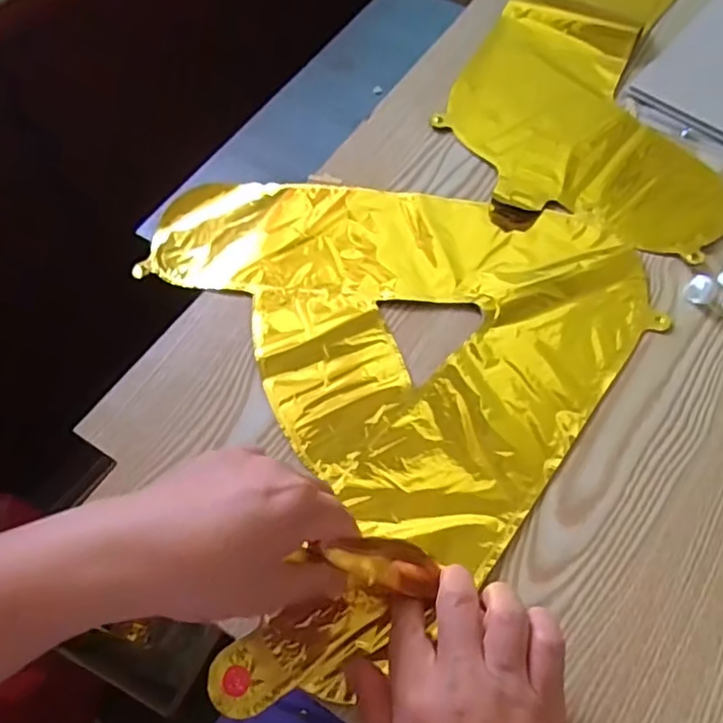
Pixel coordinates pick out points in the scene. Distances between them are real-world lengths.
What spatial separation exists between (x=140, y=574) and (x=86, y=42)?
34.00 inches

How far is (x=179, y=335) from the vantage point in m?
0.446

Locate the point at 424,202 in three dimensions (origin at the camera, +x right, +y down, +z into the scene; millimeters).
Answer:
(50, -124, 503)

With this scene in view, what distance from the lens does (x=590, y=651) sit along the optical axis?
1.082 feet

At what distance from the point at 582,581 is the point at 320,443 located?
0.179 meters

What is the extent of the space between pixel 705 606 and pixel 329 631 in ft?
0.707

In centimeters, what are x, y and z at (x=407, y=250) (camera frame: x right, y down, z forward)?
(3.5, -8.3, 47.6)

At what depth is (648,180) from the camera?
508 millimetres

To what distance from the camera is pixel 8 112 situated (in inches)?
33.52

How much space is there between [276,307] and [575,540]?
0.253 m

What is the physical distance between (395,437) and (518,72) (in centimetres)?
37.7

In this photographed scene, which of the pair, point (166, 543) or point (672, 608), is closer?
point (166, 543)

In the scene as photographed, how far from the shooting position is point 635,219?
0.489 metres

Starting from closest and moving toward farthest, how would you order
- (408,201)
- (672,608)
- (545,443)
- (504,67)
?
(672,608) → (545,443) → (408,201) → (504,67)

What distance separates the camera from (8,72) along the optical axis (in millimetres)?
822

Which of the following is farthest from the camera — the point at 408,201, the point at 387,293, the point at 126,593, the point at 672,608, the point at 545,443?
the point at 408,201

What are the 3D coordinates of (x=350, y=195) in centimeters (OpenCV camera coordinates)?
(-0.9, -13.2, 51.4)

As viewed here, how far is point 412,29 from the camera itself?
65.5 centimetres

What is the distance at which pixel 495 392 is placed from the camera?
412 millimetres

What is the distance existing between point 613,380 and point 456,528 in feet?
0.503

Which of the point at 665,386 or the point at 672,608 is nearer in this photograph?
the point at 672,608

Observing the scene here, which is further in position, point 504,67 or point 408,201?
point 504,67

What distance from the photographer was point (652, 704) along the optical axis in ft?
1.031
